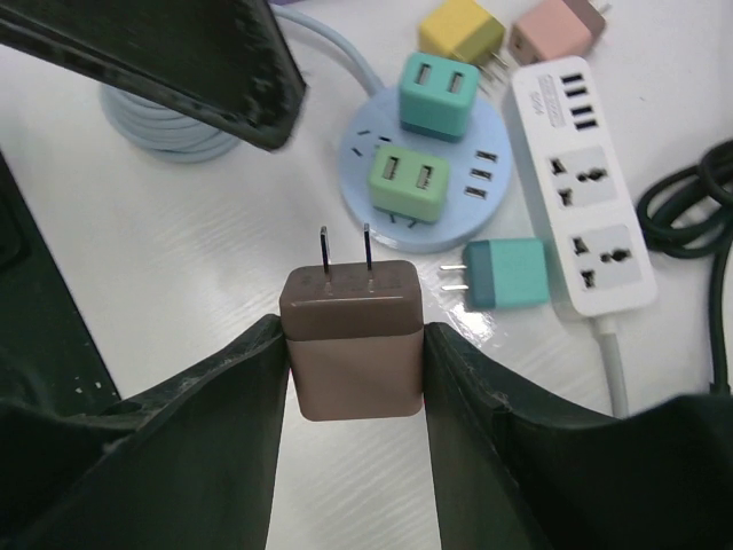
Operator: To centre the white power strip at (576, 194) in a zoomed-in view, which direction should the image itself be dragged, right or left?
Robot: left
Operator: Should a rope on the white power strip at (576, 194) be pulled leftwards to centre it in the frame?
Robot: yes
